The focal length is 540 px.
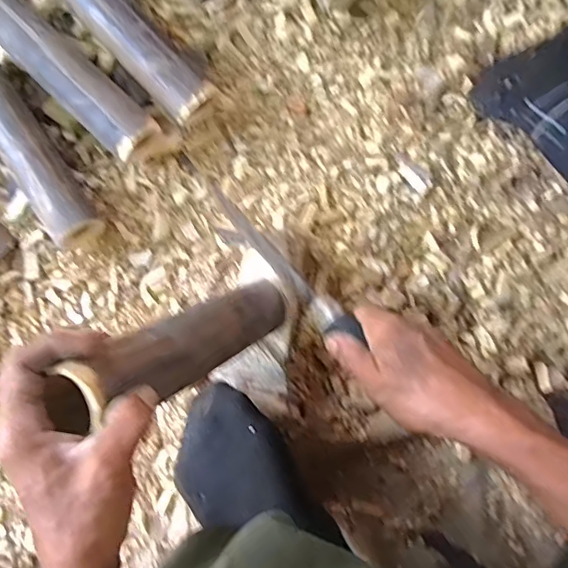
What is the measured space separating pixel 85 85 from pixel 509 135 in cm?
49.1

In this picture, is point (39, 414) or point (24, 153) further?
point (24, 153)

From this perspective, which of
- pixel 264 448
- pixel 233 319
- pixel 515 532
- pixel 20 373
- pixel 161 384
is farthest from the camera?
pixel 515 532

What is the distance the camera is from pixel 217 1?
0.64 m

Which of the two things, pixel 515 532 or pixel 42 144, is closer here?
pixel 42 144

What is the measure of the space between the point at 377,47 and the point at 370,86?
0.06m

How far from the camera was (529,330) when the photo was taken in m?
0.64

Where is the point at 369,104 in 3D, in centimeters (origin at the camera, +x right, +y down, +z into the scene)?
(9.8, -21.4, 65.0)

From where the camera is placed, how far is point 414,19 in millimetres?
677

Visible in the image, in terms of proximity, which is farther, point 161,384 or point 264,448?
point 264,448

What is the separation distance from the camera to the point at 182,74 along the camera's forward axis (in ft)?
1.82

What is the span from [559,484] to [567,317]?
0.32m

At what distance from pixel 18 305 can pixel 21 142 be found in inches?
7.01

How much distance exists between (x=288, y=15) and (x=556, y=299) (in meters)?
0.45

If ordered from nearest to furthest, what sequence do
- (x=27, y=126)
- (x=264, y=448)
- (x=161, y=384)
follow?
(x=161, y=384) < (x=264, y=448) < (x=27, y=126)

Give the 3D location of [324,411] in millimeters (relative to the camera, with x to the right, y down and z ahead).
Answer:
(39, 135, 590)

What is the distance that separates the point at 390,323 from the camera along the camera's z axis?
0.45 meters

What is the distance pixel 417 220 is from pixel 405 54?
209 mm

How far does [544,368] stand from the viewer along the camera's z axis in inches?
24.94

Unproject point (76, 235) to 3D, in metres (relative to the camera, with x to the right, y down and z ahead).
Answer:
(-0.219, -0.051, 0.534)

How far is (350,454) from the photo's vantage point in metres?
0.59

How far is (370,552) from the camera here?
0.58 metres

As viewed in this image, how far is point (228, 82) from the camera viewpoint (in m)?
0.64
